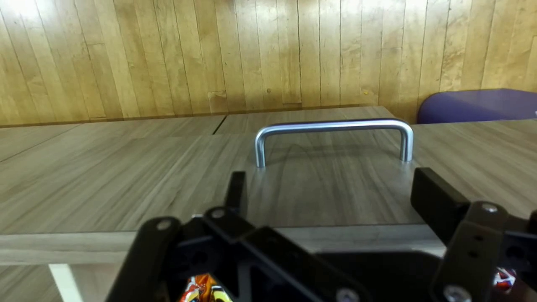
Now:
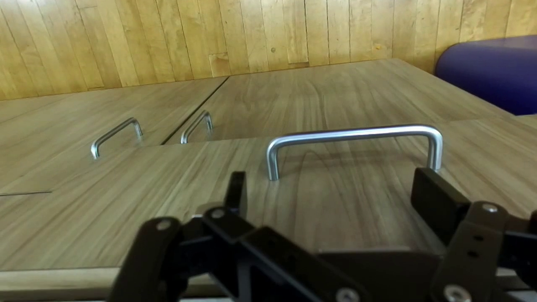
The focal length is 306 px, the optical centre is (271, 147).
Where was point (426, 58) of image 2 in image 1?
[409, 104]
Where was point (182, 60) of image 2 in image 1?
[183, 96]
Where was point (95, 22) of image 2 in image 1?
[102, 58]
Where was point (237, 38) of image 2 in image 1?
[235, 79]
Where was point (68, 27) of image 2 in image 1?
[75, 60]
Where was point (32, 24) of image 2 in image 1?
[41, 56]
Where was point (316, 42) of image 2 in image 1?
[309, 85]
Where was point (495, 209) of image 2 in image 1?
on the gripper
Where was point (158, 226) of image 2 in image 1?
on the gripper
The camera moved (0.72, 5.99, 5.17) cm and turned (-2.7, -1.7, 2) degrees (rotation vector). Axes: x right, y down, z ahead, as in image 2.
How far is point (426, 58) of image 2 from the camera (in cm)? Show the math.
Same point in image 1: (409, 104)
Lens distortion: small
Corrected for the turn = (409, 104) rotated by (2.7, 1.7, -2) degrees = (419, 83)
Shift in y = 83 - 58 = 25 px
Pixels from centre = 83 - 147 = -64 px
Depth = (focal length * move down - pixels from centre * move ahead) / shift = (306 * 5.99 - (-64) * 5.17) / 25 = (1832.94 - (-330.88)) / 25 = 2163.82 / 25 = 86.6 cm
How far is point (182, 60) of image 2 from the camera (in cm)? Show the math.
Same point in image 1: (183, 96)
Lens distortion: small
Corrected for the turn = (183, 96) rotated by (2.7, 1.7, -2) degrees = (190, 84)
Shift in y = 84 - 60 = 24 px
Pixels from centre = 84 - 147 = -63 px
Depth = (focal length * move down - pixels from centre * move ahead) / shift = (306 * 5.99 - (-63) * 5.17) / 24 = (1832.94 - (-325.71)) / 24 = 2158.65 / 24 = 89.9 cm
